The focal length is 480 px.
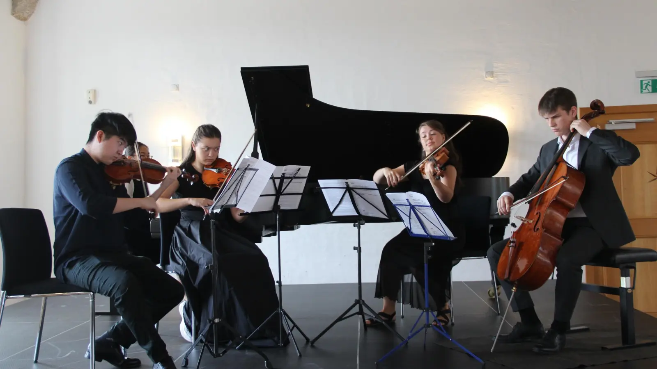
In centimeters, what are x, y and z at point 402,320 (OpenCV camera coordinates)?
(47, 87, 302)

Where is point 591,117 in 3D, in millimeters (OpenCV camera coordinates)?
(1275, -325, 2305)

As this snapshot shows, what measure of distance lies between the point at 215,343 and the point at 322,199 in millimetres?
969

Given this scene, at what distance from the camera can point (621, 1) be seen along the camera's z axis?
468 cm

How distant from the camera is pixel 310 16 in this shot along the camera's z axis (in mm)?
5000

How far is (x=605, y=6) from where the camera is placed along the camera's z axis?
4.72m

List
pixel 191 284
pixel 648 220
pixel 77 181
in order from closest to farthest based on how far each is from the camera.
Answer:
1. pixel 77 181
2. pixel 191 284
3. pixel 648 220

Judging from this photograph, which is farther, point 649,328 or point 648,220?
point 648,220

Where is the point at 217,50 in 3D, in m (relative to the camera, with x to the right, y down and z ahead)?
(-1.18, -1.42, 5.03)

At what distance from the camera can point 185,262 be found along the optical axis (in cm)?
247

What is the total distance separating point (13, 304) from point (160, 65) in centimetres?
266

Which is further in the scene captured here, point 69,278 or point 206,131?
point 206,131

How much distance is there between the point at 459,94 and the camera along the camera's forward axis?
4867 mm

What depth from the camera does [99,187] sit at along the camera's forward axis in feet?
7.09

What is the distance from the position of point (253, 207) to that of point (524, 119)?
3580mm

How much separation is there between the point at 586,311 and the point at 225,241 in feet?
8.09

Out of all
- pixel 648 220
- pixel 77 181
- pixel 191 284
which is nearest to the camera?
pixel 77 181

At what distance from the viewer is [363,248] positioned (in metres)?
4.94

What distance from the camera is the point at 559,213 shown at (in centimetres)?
221

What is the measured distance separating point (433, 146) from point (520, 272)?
872 millimetres

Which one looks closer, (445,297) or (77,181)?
(77,181)

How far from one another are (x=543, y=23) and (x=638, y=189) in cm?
186

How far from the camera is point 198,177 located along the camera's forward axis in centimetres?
257
